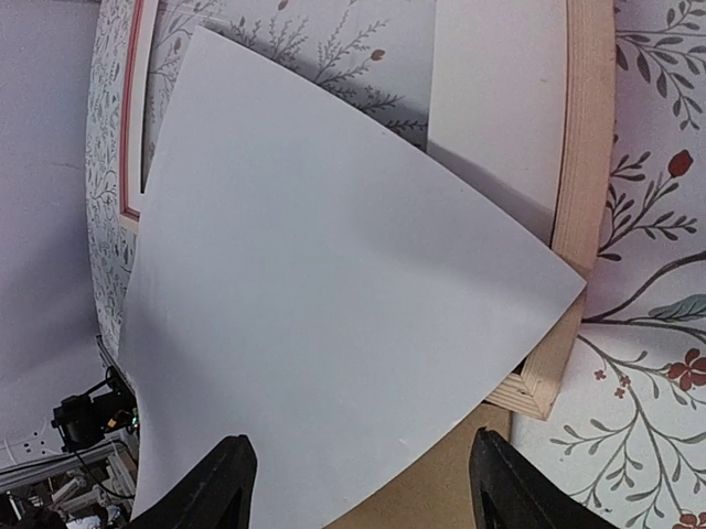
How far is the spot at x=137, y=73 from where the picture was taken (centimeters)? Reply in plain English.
About 31.6cm.
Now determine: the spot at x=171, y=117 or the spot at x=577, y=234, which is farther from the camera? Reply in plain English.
That would be the spot at x=171, y=117.
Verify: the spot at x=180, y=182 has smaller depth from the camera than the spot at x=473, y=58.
No.
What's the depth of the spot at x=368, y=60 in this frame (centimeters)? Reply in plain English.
Maybe 15.1cm.
